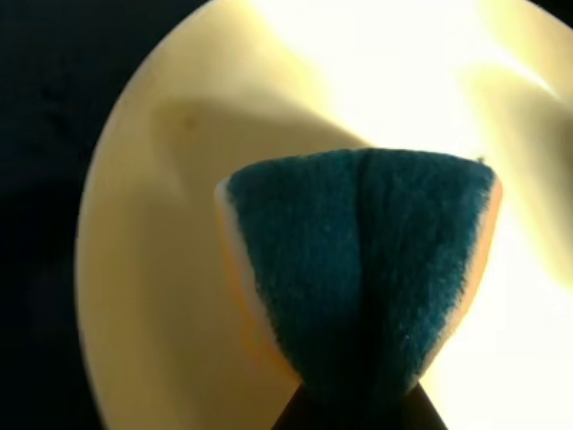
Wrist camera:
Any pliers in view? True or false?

false

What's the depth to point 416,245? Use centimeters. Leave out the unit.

7.6

